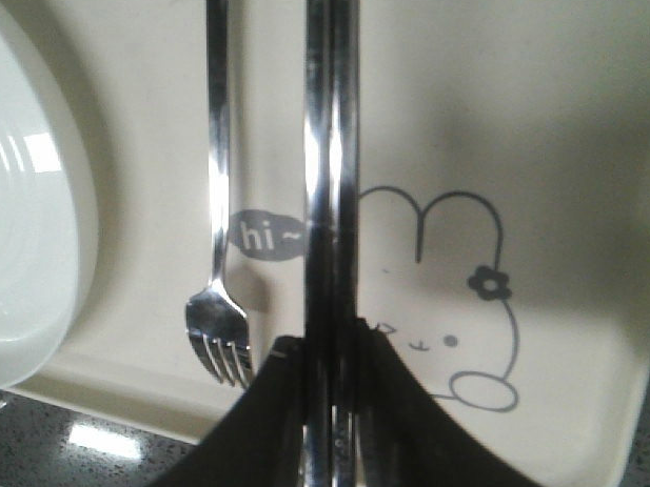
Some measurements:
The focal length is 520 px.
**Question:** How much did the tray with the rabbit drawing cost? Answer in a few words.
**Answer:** Can't tell from the photo

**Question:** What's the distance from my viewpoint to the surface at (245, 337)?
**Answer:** Roughly 17.5cm

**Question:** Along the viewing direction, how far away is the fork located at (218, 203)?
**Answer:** Roughly 17.1cm

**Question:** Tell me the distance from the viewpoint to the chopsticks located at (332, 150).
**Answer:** Roughly 11.0cm

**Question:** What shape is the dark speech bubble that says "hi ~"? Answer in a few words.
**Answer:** Roughly oval

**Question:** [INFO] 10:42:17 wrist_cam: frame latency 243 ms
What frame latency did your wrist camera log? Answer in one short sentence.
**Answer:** The logged frame latency is 243 ms.

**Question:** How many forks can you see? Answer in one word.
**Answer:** One

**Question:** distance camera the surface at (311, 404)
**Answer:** Roughly 12.0cm

